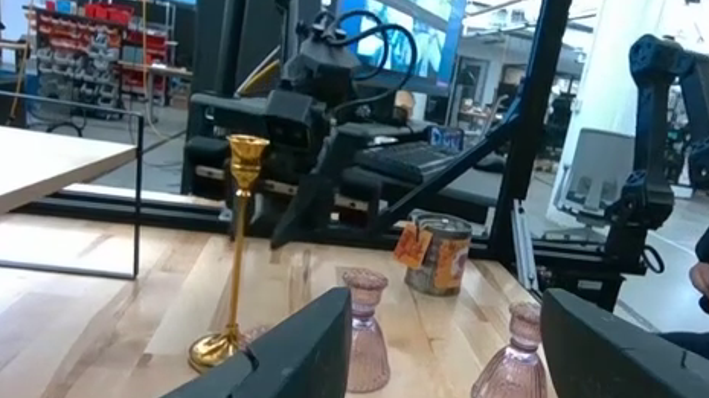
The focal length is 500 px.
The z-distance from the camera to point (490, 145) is 71.6 centimetres.
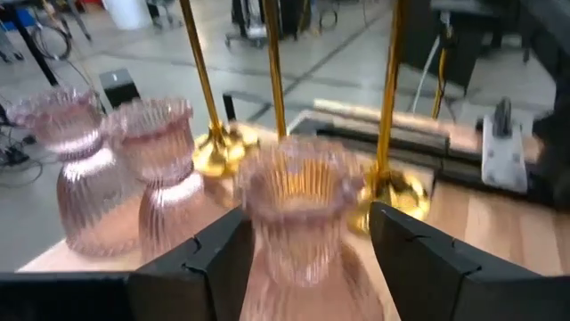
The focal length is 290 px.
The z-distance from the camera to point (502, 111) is 49.1 centimetres.
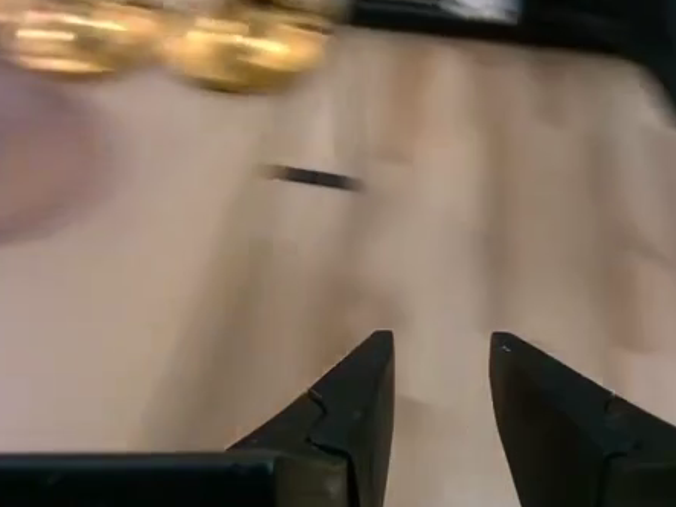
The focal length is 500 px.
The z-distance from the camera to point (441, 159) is 37.2 centimetres.
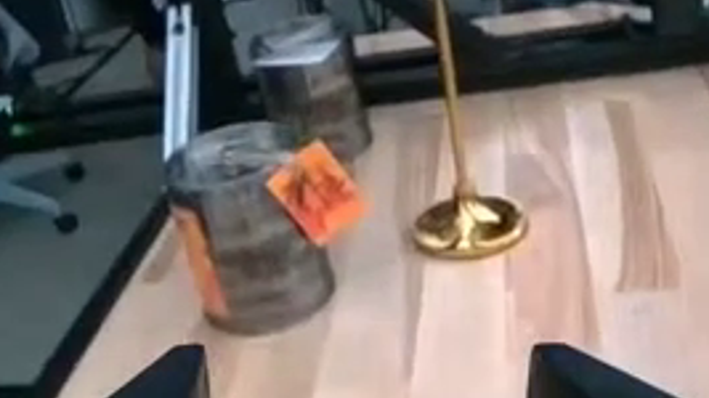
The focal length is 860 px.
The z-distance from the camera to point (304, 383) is 41.6 centimetres.
